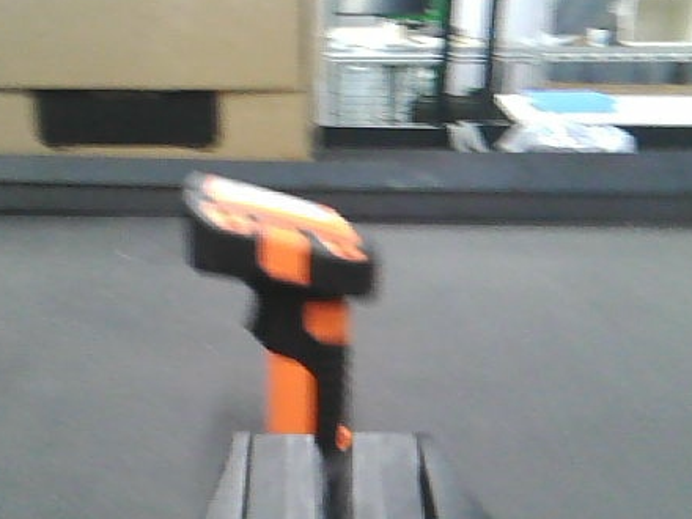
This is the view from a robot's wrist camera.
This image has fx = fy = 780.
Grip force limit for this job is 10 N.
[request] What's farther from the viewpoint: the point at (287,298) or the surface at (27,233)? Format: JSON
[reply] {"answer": "surface at (27,233)"}
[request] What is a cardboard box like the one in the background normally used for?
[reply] It's used for storing or shipping items.
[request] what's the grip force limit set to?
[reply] The grip force limit is 10 N.
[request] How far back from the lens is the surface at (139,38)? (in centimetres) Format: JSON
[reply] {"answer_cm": 100.7}
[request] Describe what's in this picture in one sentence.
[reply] An orange and black handheld device with a wide head stands upright at the gripper jaws over a grey surface, with cardboard and shelving behind.
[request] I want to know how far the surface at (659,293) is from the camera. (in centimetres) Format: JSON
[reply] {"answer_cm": 76.1}
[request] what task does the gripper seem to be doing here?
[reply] Grasping a handheld device
